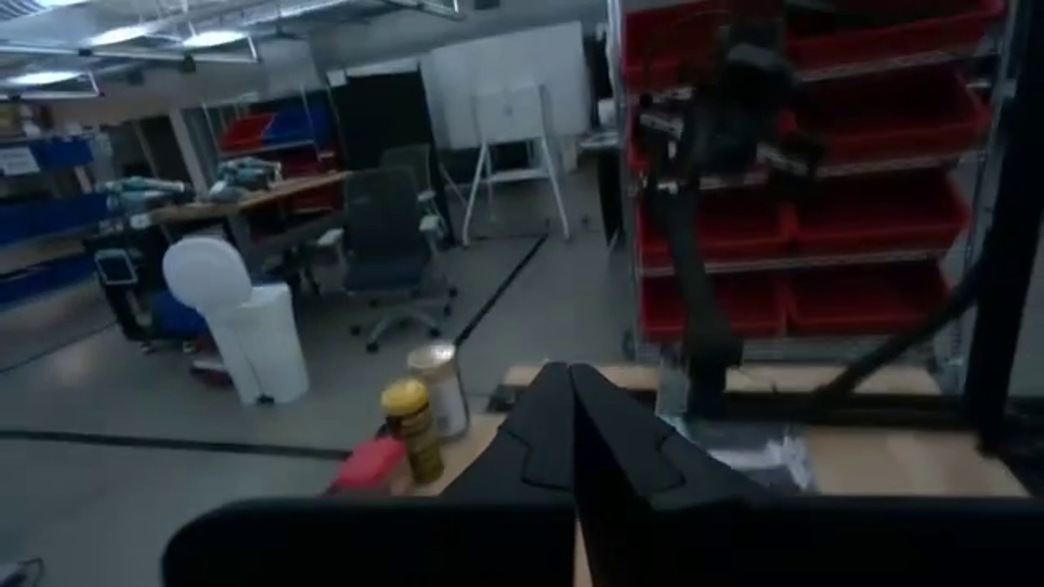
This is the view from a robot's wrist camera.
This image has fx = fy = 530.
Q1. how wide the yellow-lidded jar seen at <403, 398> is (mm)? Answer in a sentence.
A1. A gripper closing on the yellow-lidded jar seen at <403, 398> needs an opening of about 44mm.

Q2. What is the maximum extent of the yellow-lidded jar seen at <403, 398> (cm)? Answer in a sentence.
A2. In the real world, the longest dimension of the yellow-lidded jar seen at <403, 398> is about 11.2cm.

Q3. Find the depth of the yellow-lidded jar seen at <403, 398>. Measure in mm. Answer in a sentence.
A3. The estimated depth of the yellow-lidded jar seen at <403, 398> from the camera is 540mm.

